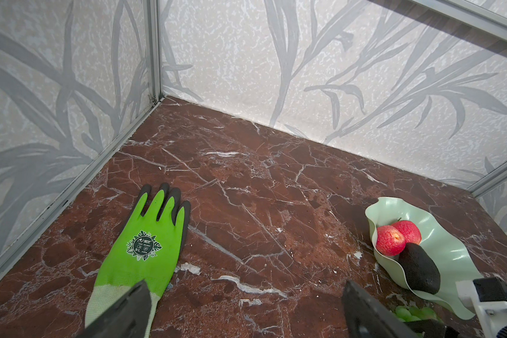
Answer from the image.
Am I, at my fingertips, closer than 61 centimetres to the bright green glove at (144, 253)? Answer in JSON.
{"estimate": true}
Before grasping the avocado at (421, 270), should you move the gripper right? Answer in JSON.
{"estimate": true}
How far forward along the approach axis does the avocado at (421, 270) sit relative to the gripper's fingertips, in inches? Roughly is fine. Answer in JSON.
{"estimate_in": 8}
